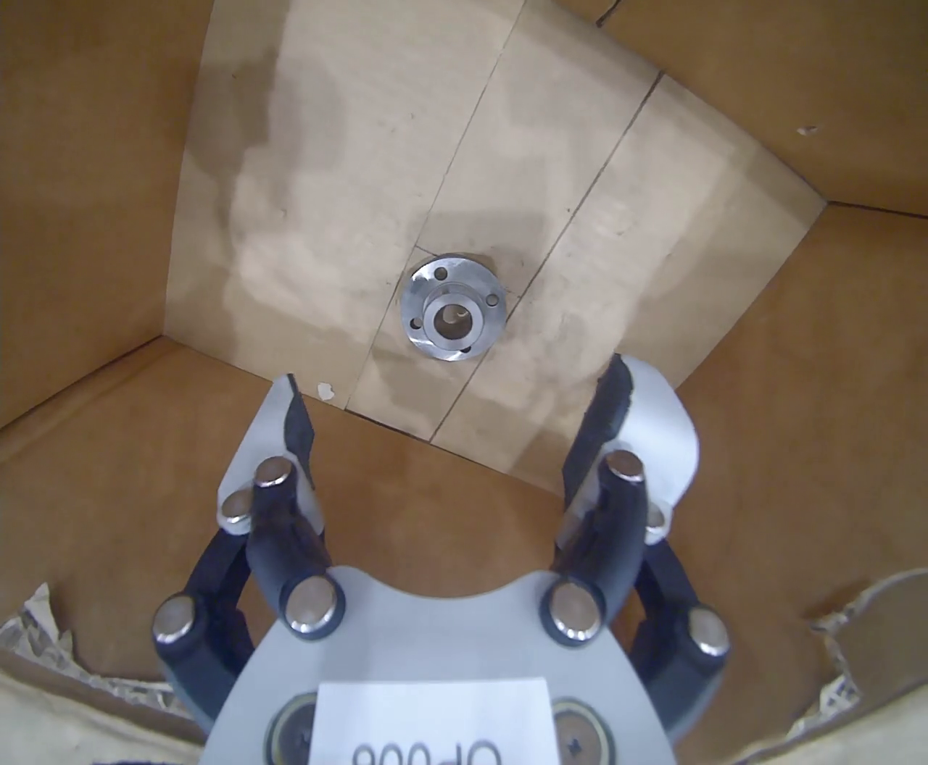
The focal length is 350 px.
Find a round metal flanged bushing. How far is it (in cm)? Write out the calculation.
Pixel: (452, 303)
Opposite edges: (401, 310), (505, 305)
Size in the image = sqrt((505 - 401)^2 + (310 - 305)^2) = 104 px
Real size ≈ 5.3 cm
Depth = focal length * real size / size in the image = 350 * 5.3 / 104 = 17.8 cm
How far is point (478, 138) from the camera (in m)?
0.15
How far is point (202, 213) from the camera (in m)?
0.17
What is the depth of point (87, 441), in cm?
13.1
